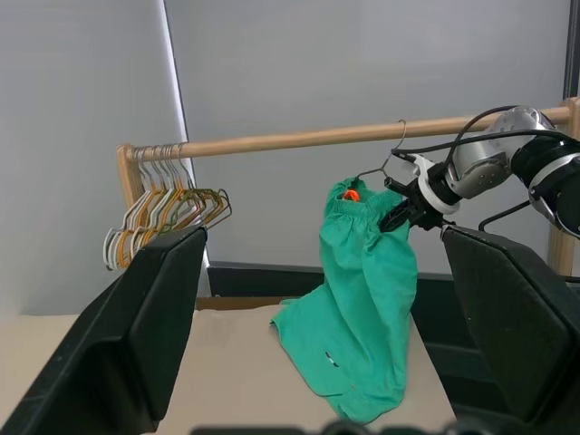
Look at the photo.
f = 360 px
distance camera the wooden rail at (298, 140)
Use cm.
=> 61.8 centimetres
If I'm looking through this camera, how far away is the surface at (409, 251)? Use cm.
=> 50.4 centimetres
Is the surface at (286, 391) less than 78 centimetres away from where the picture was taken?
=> Yes
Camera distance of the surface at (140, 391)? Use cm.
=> 6.7 centimetres
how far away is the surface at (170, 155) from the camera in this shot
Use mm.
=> 637 millimetres
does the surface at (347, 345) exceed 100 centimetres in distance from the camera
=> No
